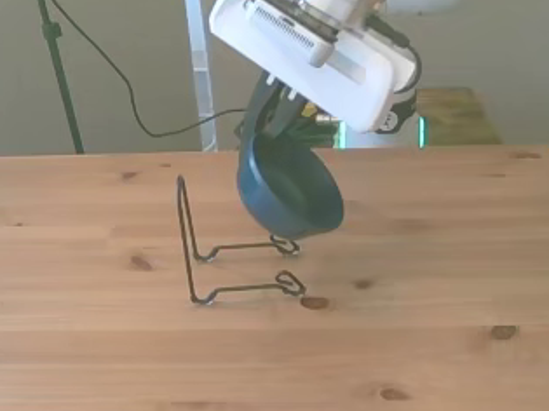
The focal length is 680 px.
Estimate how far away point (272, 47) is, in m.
0.652
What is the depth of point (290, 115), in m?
0.678
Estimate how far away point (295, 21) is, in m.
0.641
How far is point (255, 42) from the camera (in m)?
0.659
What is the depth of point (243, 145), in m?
0.694
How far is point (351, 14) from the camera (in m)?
0.603
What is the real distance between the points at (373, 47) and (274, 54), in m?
0.098
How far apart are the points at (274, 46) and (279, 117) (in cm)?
6.9
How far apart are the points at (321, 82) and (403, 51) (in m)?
0.080
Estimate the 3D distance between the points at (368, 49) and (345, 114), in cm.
6.2
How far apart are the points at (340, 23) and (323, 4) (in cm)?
3.0
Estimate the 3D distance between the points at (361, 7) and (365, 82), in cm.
6.6
